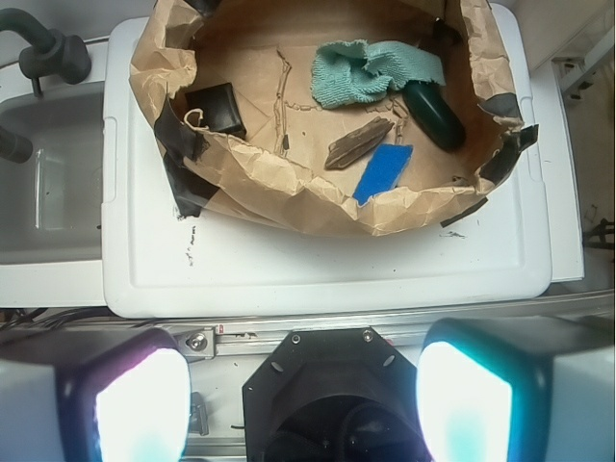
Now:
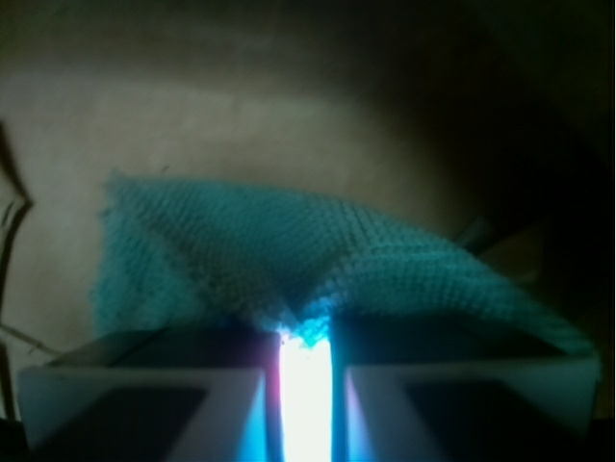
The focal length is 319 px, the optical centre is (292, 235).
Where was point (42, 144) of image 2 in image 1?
[292, 53]
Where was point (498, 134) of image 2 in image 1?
[409, 28]
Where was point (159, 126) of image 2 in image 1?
[321, 44]
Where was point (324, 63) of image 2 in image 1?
[359, 22]
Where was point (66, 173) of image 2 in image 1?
[300, 59]
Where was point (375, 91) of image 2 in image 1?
[374, 26]
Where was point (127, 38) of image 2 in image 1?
[312, 25]
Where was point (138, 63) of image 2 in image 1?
[314, 30]
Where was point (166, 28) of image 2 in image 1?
[321, 21]
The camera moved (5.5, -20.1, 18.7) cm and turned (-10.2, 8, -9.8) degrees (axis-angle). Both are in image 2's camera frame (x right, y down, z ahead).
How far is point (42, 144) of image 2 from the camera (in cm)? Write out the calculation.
Match in image 1: (292, 53)
Lens distortion: too large to triangulate
Depth: about 7.2 cm
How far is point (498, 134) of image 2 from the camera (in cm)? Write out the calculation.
Match in image 1: (409, 28)
Lens distortion: too large to triangulate
Depth: about 7.9 cm
